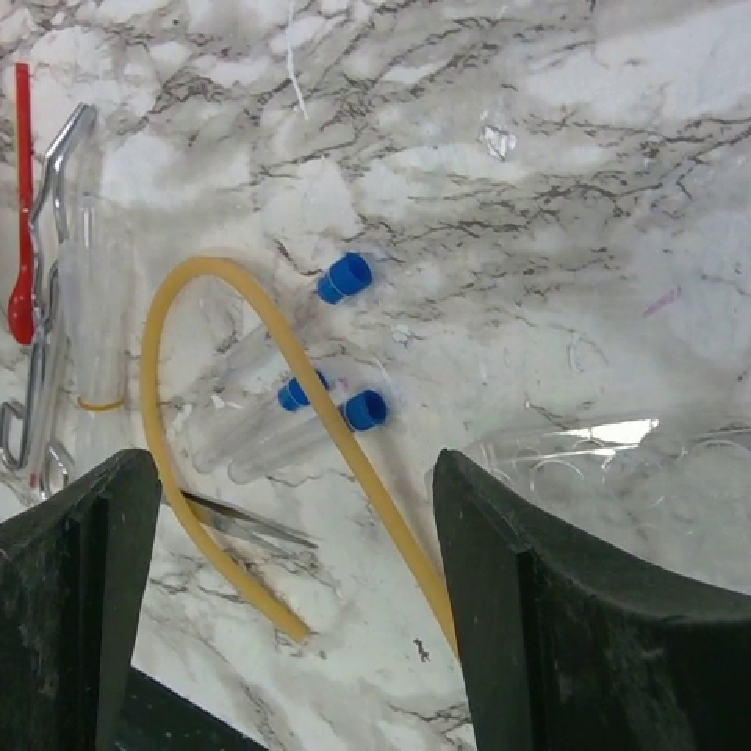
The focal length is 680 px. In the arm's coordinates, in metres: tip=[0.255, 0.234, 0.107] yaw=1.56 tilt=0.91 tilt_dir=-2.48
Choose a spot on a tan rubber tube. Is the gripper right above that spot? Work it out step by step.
Tan rubber tube: pixel (199, 266)
Going straight down, the gripper lands at: (481, 391)
Gap right in the picture ≈ -0.118 m
Gap up in the picture ≈ 0.039 m
Picture right, in the arm's axes = (cos(yaw), sin(yaw)) = (cos(1.56), sin(1.56)) = (0.011, 1.000)
Picture up, in the arm's axes = (-sin(yaw), cos(yaw)) = (-1.000, 0.011)
Move = gap right · picture right + gap up · picture up = -0.118 · (0.011, 1.000) + 0.039 · (-1.000, 0.011) = (-0.040, -0.118) m
Goal = tip + move = (0.255, 0.234) + (-0.040, -0.118) = (0.215, 0.116) m
Length of the move = √((-0.040)² + (-0.118)²) = 0.125 m
Lined up (within 0.02 m)? 0.125 ≥ 0.02, so no
